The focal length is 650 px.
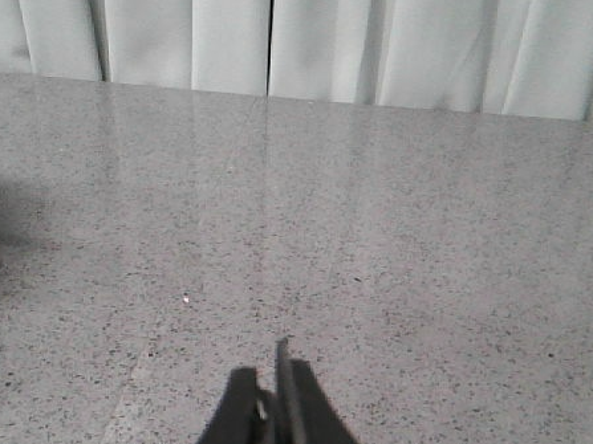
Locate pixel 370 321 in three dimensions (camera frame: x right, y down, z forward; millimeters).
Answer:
(46, 62, 409)

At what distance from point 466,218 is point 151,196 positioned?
256 millimetres

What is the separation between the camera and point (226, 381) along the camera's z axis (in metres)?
0.35

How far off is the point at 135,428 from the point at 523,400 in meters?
0.21

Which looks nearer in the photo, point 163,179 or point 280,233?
point 280,233

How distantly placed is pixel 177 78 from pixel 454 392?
0.54 m

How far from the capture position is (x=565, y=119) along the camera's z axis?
2.447ft

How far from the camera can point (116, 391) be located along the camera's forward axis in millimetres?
342

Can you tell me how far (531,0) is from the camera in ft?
2.25

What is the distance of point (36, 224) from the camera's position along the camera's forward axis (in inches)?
19.01

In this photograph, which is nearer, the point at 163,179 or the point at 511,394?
the point at 511,394

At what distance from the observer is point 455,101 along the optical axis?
74.8 centimetres

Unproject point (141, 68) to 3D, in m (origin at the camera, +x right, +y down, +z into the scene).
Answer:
(-0.184, -0.182, 0.769)

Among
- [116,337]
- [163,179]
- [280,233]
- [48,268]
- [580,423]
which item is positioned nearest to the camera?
[580,423]

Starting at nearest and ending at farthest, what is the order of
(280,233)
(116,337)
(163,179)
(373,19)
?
(116,337) < (280,233) < (163,179) < (373,19)

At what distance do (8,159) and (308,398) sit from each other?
551 millimetres

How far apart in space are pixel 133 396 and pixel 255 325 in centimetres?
8.9

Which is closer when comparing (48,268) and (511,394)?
(511,394)

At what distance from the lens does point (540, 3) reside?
0.68m

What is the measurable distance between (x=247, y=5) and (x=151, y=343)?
458mm

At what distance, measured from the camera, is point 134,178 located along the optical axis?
560mm

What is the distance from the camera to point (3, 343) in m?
0.37

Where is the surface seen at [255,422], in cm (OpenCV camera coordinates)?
(-0.6, 2.8, 9.1)
